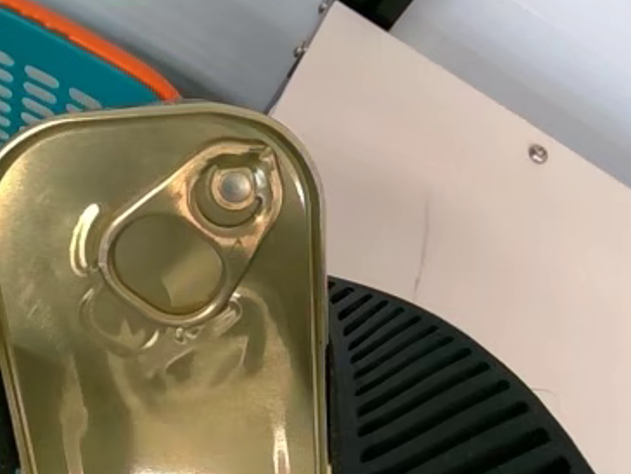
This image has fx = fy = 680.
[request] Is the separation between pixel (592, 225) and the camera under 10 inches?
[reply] No
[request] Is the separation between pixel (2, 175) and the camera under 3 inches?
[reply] No
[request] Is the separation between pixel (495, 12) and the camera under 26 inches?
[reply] Yes
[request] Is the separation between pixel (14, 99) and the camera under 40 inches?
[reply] Yes
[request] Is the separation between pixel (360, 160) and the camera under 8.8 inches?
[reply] No
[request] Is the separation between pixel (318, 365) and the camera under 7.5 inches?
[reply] Yes
